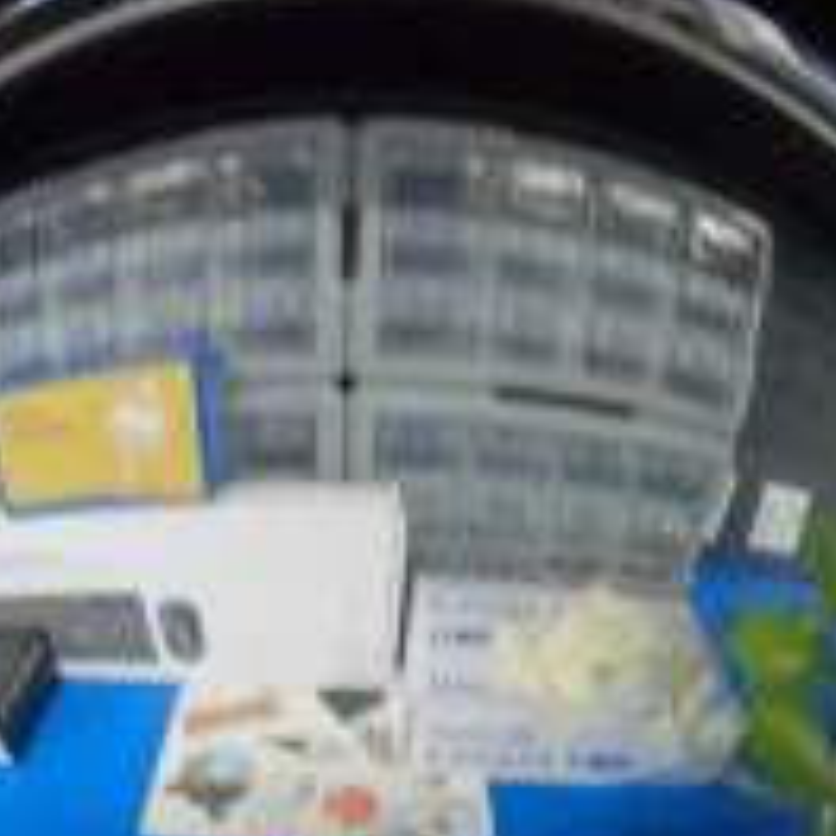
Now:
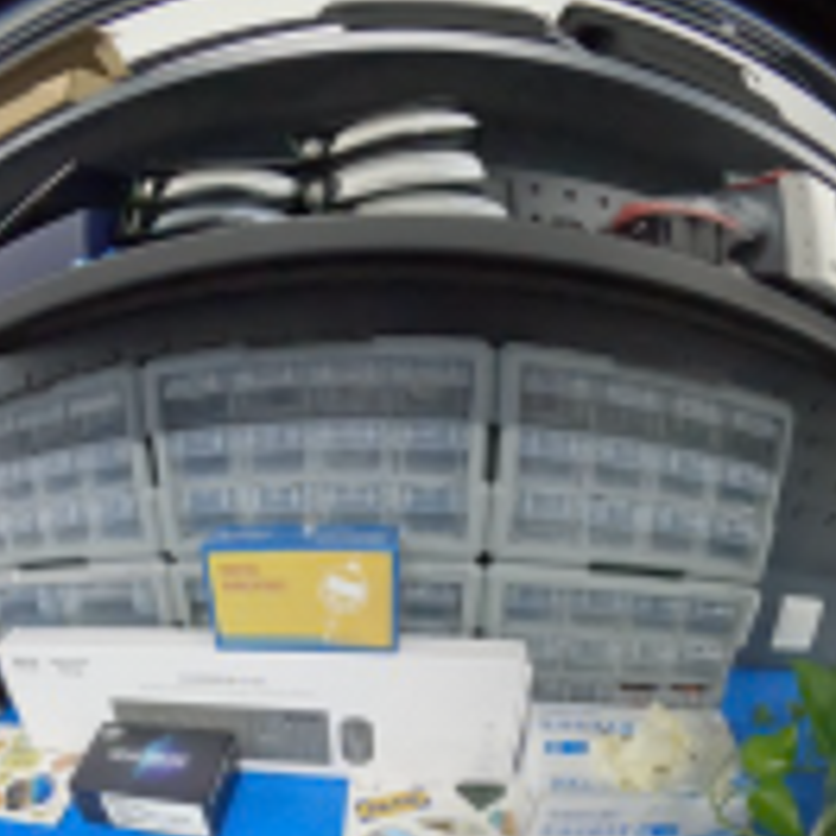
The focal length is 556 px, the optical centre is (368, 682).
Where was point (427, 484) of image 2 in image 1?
[263, 290]
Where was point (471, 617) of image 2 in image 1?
[331, 463]
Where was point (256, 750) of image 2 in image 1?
[72, 649]
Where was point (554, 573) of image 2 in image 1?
[444, 401]
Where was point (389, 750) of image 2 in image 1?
[224, 641]
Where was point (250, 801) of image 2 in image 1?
[64, 713]
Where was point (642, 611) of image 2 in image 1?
[575, 458]
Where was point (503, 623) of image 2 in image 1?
[376, 471]
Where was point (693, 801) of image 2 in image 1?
[650, 721]
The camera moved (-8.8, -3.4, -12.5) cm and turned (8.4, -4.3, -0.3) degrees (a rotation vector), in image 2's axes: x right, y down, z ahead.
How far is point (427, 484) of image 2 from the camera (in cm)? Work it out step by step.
Same point in image 1: (263, 290)
Lens distortion: too large to triangulate
Estimated depth ≈ 42.6 cm
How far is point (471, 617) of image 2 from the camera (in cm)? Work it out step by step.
Same point in image 1: (331, 463)
Lens distortion: too large to triangulate
Estimated depth ≈ 48.6 cm
